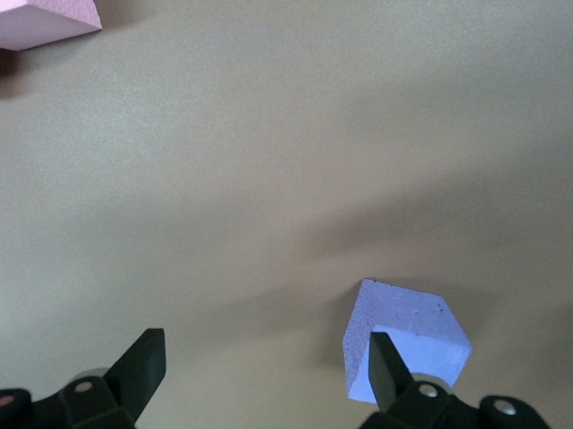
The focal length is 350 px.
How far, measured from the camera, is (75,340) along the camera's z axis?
299 mm

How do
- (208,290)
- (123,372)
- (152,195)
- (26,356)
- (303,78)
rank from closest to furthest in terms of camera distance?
(123,372) → (303,78) → (152,195) → (208,290) → (26,356)

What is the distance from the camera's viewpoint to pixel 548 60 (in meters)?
0.21

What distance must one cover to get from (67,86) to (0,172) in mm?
88

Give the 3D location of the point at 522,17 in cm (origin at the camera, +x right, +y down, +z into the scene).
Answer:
(13.6, -11.7, 20.0)

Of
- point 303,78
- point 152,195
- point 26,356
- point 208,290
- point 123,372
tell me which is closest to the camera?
point 123,372

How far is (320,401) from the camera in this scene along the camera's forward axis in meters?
0.30

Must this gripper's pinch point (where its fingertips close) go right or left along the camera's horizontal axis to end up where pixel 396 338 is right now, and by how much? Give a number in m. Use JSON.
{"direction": "right", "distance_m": 0.075}

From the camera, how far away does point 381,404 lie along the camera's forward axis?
0.412ft

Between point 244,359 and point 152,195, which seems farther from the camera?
point 244,359

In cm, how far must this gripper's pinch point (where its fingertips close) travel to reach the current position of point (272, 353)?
13.4

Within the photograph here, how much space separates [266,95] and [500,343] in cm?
25.9

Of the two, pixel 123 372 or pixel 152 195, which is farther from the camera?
pixel 152 195

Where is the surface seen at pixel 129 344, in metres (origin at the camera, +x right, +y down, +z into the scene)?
(-0.137, 0.108, 0.296)

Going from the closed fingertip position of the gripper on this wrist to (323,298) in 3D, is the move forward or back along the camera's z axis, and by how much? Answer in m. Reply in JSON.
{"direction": "forward", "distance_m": 0.104}

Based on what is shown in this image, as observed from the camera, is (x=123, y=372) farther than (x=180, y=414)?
No

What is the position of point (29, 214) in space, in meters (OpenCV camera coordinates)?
(-0.198, -0.003, 0.262)

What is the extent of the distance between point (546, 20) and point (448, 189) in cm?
10.9

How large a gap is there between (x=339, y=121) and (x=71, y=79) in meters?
0.18

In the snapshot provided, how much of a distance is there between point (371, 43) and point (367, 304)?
16.6 centimetres

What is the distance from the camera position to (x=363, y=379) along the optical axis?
21.9cm

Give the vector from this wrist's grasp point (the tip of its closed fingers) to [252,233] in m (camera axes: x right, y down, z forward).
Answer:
(-0.017, -0.051, 0.091)

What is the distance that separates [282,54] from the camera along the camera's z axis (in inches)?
8.47

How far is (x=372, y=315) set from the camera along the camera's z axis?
0.22 meters

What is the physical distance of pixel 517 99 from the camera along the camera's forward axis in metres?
0.21

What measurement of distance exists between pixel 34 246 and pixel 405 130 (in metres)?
0.29

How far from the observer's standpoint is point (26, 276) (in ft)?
0.92
